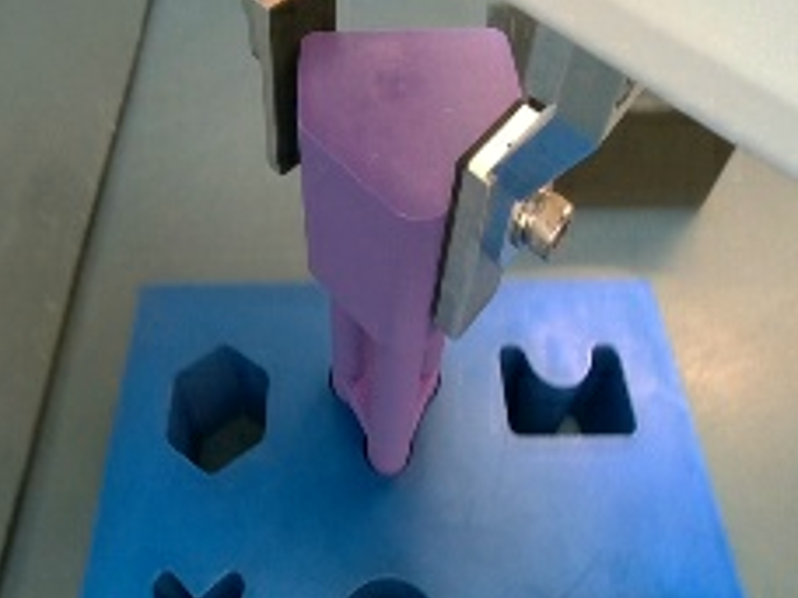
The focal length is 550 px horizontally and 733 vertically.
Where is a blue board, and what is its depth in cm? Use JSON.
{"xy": [554, 505], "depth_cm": 20.0}
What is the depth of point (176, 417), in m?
0.228
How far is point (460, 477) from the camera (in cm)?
20.5
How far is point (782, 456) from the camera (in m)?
0.258
